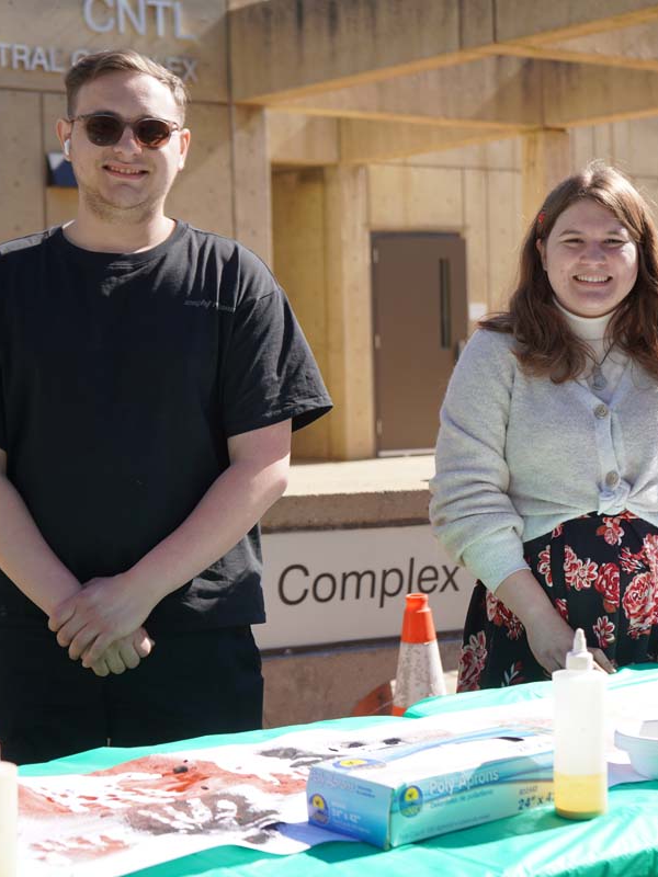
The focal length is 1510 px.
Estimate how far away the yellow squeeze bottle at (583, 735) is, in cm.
202.4
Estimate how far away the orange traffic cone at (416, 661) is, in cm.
386.3
